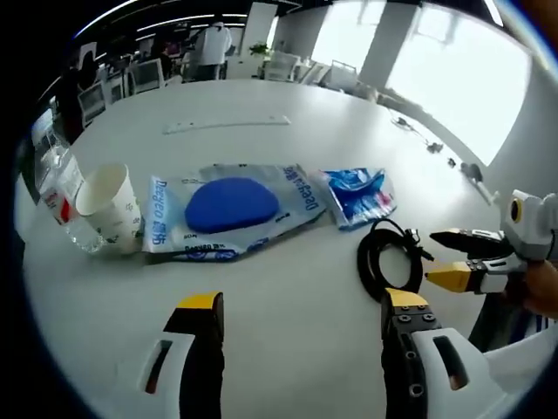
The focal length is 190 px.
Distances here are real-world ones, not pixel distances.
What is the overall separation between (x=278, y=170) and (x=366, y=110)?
0.80 m

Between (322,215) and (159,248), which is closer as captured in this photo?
(159,248)

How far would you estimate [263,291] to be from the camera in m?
0.16

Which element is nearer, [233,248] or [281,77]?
[233,248]

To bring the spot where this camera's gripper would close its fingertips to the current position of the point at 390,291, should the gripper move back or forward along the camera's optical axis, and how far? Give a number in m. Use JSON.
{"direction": "back", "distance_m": 0.026}

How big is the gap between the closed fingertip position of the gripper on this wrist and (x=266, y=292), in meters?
0.05

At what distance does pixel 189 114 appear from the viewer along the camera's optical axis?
0.36 m

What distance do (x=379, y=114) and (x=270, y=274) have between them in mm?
1005

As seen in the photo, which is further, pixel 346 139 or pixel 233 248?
pixel 346 139

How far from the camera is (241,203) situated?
20.7cm

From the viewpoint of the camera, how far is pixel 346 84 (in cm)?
177.8

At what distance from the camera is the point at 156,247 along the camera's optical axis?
14.2 cm

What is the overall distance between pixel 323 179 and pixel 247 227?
113 millimetres

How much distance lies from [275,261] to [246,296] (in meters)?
0.05

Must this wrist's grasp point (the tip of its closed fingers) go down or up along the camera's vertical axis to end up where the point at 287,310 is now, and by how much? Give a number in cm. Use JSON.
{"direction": "down", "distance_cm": 3.7}

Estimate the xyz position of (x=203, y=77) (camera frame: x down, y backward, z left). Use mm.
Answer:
(-1898, -1769, 1287)

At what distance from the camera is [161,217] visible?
0.536 feet

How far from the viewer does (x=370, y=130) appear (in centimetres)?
55.3

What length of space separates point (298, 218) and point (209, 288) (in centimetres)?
12.2

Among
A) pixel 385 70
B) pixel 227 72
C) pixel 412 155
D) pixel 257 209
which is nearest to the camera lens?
pixel 257 209

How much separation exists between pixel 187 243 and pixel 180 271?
2.9 centimetres

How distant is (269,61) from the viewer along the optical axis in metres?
2.19

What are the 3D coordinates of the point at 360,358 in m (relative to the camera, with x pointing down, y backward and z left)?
(0.140, -0.134, -0.062)

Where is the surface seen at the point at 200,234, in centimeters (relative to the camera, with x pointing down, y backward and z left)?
(2.0, -17.6, 10.2)

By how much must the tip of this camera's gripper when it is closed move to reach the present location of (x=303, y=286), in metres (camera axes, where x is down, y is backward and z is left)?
(0.020, -0.050, -0.009)

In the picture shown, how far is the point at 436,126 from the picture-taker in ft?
4.89

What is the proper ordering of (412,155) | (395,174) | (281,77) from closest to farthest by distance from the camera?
(395,174)
(412,155)
(281,77)
